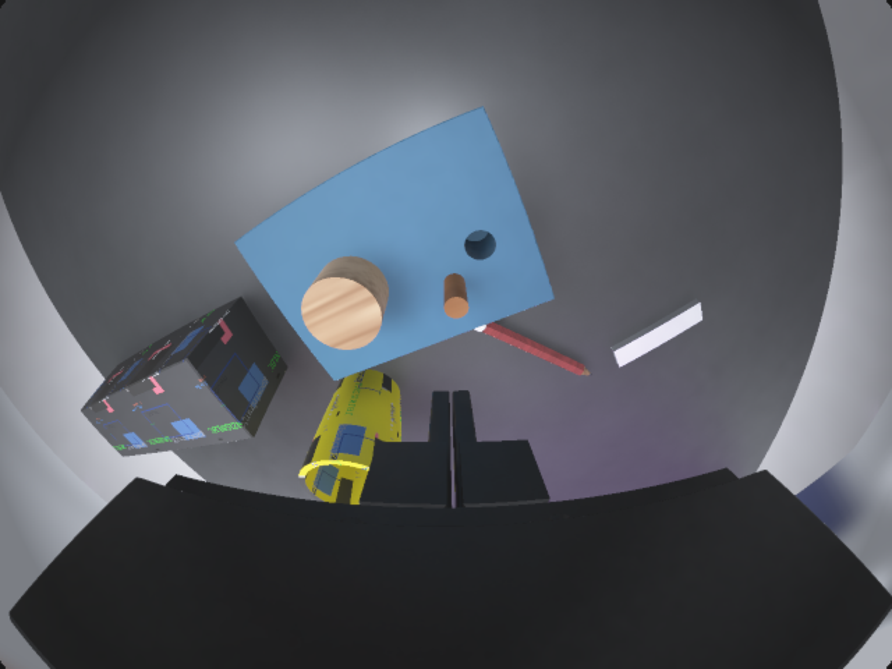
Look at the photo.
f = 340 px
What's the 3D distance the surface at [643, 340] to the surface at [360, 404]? 6.5 in
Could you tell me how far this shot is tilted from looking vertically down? 34°
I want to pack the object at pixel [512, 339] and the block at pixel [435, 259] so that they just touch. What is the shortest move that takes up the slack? 0.2 in
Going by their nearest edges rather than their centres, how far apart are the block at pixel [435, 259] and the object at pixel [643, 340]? 2.7 in
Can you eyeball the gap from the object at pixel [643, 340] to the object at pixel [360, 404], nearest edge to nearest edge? 5.1 in
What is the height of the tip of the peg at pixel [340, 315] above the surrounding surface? 0.8 in
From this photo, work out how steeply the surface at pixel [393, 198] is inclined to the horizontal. 0°
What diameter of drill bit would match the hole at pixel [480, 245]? 0.5 in
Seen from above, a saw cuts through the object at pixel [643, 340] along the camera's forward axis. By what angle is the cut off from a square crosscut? 33°
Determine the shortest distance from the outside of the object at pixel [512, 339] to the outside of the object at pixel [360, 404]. 2.3 in
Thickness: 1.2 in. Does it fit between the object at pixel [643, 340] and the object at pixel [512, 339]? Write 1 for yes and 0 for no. 0
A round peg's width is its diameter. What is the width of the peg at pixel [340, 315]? 1.2 in
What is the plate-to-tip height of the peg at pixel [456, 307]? 0.8 in
